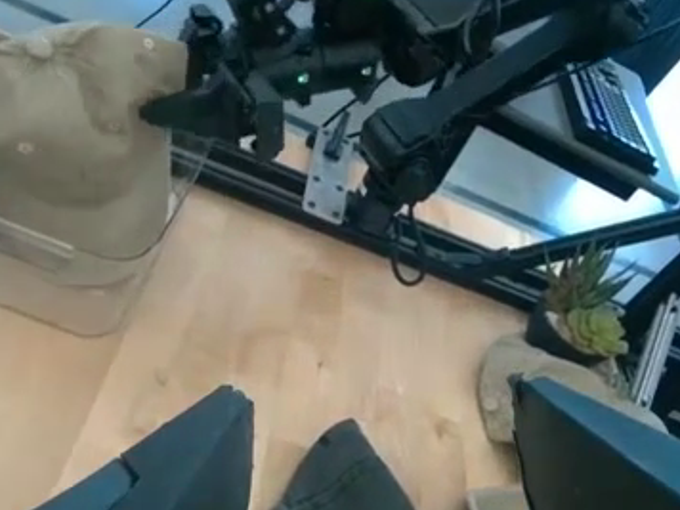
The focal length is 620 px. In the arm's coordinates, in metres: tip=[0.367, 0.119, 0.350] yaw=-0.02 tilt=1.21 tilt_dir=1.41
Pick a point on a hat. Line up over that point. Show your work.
Hat: pixel (69, 100)
Going straight down, the gripper lands: below the image
Error right in the image ≈ -0.138 m
Error up in the image ≈ 0.334 m
Image right, in the arm's axes = (cos(yaw), sin(yaw)) = (cos(-0.02), sin(-0.02)) = (1.000, -0.020)
Image up, in the arm's axes = (-sin(yaw), cos(yaw)) = (0.020, 1.000)
Move = error right × image right + error up × image up = -0.138 × (1.000, -0.020) + 0.334 × (0.020, 1.000) = (-0.131, 0.337) m
New position = tip + move = (0.367, 0.119) + (-0.131, 0.337) = (0.236, 0.456) m
Distance to move = √((-0.131)² + 0.337²) = 0.362 m
Lined up before the move (within 0.02 m)? 0.362 ≥ 0.02, so no
